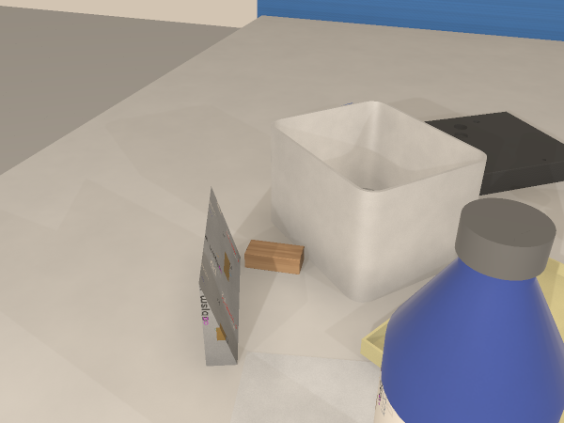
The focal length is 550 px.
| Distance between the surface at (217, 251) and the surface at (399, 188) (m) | 0.138 |
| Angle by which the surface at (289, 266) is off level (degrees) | 90 |
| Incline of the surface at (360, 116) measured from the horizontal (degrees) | 90 |
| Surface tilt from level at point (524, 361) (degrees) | 60 |
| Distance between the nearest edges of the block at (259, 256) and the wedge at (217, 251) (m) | 0.004 |
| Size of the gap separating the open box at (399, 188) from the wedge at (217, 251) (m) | 0.050 |
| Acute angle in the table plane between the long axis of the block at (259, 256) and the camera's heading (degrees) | 78 |
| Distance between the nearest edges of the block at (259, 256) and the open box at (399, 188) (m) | 0.004 |
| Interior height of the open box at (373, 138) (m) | 0.096 |
